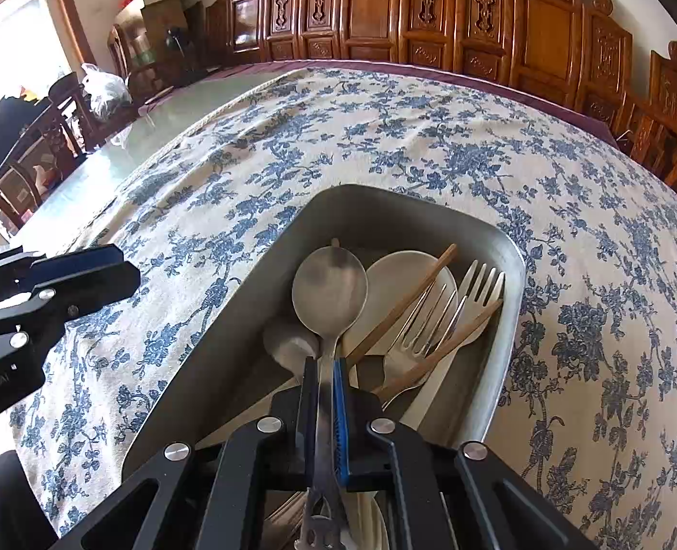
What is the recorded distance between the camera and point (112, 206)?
0.308 m

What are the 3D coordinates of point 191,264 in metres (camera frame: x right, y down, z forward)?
(-0.120, -0.010, 0.221)

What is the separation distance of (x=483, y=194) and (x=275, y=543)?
0.299 metres

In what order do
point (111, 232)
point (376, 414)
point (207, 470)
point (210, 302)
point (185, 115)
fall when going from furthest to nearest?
point (185, 115) → point (111, 232) → point (210, 302) → point (376, 414) → point (207, 470)

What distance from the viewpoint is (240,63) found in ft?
4.231

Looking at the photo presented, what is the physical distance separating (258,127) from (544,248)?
1.182 ft

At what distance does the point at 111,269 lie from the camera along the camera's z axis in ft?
0.337

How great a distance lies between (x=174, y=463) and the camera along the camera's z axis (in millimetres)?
57

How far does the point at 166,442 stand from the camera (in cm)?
10.5

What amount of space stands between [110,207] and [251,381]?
0.340m

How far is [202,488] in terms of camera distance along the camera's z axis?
59mm

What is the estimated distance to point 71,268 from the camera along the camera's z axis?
0.331 ft

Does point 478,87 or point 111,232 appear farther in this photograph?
point 478,87

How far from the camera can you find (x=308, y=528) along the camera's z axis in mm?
72

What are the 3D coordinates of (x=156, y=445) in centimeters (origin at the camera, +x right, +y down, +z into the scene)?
(-8.3, 7.7, 10.0)

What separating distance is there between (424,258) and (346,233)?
0.057m

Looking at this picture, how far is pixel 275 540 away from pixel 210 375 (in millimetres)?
94

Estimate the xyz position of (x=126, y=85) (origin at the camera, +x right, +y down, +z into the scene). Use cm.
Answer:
(-107.3, -101.8, 100.4)

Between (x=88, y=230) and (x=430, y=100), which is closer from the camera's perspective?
(x=88, y=230)

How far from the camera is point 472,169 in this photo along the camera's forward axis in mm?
267

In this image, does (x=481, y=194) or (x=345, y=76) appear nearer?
(x=481, y=194)

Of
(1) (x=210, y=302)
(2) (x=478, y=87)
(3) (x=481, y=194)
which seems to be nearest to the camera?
(1) (x=210, y=302)

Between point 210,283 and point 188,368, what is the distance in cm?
10.5
